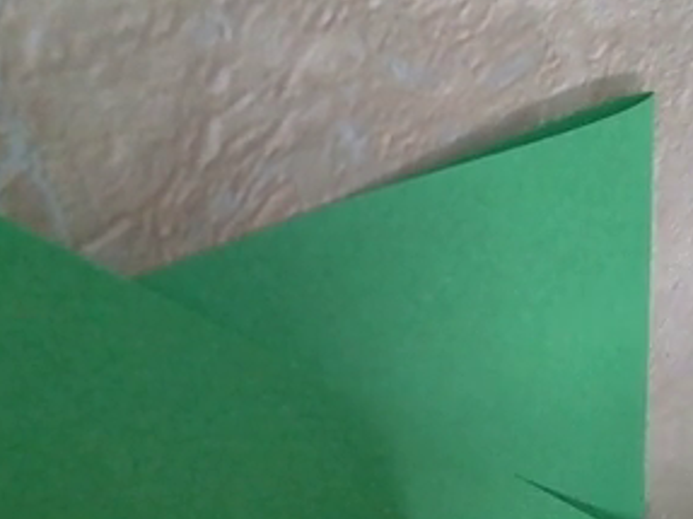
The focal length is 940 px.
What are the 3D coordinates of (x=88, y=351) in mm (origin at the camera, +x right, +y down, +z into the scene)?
(-17, 6, 64)

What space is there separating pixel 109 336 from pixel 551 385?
4.9 cm

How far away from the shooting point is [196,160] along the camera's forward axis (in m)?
0.07

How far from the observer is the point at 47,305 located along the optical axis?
0.06 meters

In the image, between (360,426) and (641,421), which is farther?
(641,421)

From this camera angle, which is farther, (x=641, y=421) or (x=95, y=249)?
(x=641, y=421)

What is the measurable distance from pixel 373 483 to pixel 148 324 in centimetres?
2.9

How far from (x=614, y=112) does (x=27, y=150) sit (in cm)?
5.6

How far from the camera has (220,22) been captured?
64 mm

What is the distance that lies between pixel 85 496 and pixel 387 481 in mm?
29

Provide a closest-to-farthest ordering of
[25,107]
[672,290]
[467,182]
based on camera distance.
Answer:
[25,107] → [467,182] → [672,290]

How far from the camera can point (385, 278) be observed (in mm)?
79

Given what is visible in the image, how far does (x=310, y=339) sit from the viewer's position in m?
0.08

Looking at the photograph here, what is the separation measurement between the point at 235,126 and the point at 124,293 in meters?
0.01

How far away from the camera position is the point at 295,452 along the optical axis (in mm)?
78

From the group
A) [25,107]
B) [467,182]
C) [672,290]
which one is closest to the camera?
[25,107]

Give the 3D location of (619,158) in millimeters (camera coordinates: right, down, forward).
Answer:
(27, -10, 91)

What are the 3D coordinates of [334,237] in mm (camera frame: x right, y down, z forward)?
(-1, -2, 74)

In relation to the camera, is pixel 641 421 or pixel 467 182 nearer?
pixel 467 182

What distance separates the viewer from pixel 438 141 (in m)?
0.08

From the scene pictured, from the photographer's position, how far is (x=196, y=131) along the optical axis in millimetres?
66

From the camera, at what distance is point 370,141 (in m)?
0.07
